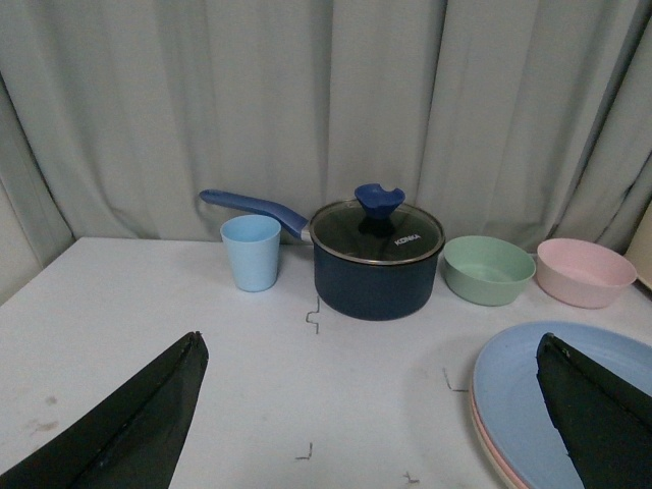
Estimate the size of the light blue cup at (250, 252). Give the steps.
Actual size ≈ 10.3 cm
Opposite edges: (250, 215), (250, 290)
Size in the image = 290 − 215 = 75 px
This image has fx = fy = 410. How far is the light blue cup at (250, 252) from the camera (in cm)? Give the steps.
Depth = focal length × actual size / size in the image = 410 × 10.3 / 75 = 56.3 cm
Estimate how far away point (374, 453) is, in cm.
35.0
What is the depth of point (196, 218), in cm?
62.3
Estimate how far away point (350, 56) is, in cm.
46.8
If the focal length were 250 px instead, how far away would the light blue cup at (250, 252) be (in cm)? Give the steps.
Depth = focal length × actual size / size in the image = 250 × 10.3 / 75 = 34.3 cm
